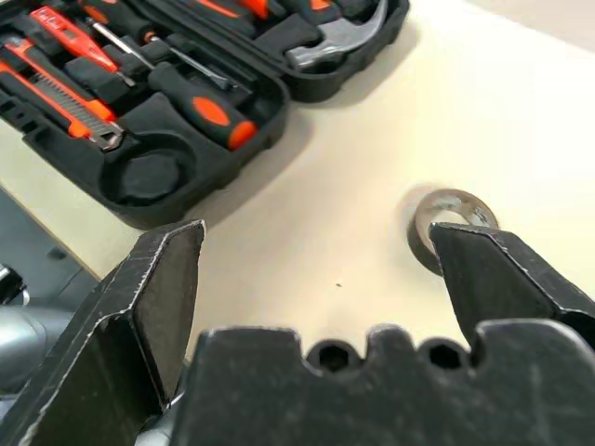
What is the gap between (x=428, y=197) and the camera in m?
0.248

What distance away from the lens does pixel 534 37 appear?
0.356m

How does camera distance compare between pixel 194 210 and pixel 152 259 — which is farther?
pixel 194 210

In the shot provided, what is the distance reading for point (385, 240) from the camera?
243mm

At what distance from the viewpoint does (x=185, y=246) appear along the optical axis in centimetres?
8.6

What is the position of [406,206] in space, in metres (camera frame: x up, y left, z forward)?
(0.010, -0.079, 0.256)

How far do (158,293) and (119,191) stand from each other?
18.1 centimetres

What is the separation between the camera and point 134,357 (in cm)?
6.1

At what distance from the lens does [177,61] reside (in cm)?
27.9

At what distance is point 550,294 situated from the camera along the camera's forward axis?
0.061 metres

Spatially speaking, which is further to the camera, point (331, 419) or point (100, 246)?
point (100, 246)

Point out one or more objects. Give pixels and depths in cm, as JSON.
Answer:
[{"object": "round pocket", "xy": [148, 174], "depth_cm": 23.2}]

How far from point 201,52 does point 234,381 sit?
0.935 feet

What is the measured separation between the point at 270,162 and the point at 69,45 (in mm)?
177

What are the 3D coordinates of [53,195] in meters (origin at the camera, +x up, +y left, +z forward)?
(0.018, 0.168, 0.254)

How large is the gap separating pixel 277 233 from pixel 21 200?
0.590 feet

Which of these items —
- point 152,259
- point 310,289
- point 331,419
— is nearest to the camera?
point 331,419

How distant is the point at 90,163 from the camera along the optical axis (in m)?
0.224
